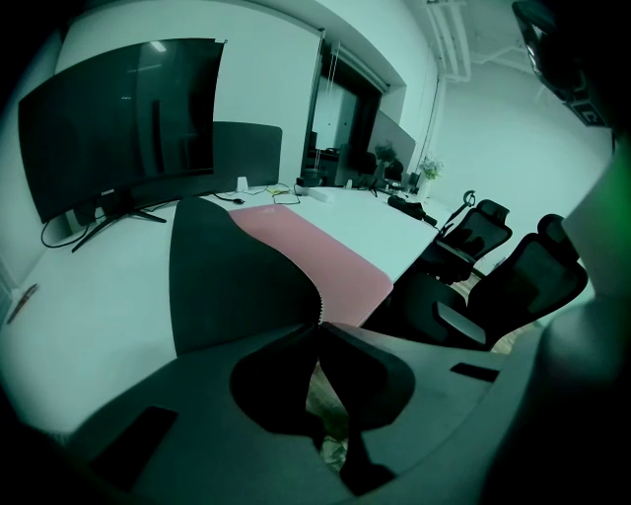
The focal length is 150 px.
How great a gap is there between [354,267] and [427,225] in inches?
24.09

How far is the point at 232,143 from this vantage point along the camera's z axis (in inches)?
16.46

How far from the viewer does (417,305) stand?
631mm

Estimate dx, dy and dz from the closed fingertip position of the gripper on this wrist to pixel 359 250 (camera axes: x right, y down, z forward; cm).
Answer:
(8.9, -5.7, 21.8)

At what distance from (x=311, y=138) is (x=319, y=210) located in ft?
2.620

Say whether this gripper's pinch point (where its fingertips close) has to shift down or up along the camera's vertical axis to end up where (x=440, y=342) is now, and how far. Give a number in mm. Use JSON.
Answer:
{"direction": "down", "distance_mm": 343}

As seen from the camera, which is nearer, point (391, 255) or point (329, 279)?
point (329, 279)

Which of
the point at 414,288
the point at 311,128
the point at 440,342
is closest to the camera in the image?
the point at 440,342

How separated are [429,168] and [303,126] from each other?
0.895 m

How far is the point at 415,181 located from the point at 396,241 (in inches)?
70.18

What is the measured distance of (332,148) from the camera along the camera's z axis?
1173 millimetres

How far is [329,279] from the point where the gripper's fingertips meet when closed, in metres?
0.120

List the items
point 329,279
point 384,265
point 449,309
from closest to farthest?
point 329,279, point 384,265, point 449,309

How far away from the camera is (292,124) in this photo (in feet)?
2.261

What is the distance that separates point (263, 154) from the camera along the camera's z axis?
0.516 metres

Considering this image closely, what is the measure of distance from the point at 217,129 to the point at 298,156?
555 mm

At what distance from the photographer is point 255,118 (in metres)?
0.561

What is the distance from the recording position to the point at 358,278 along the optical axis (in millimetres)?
240

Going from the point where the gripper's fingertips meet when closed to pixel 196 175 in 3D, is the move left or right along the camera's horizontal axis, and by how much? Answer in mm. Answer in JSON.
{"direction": "left", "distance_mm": 343}

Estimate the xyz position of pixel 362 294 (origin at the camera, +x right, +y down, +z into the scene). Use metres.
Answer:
(0.069, 0.064, 0.213)

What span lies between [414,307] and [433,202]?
1.713 meters

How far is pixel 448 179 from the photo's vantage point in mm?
1842

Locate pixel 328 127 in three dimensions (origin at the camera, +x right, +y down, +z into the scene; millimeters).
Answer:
(104, -1032, 1025)

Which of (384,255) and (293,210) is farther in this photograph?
(293,210)

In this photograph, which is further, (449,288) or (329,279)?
(449,288)

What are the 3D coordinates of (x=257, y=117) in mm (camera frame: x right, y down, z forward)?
(-290, -666, 562)

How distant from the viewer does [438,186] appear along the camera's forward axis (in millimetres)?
2005
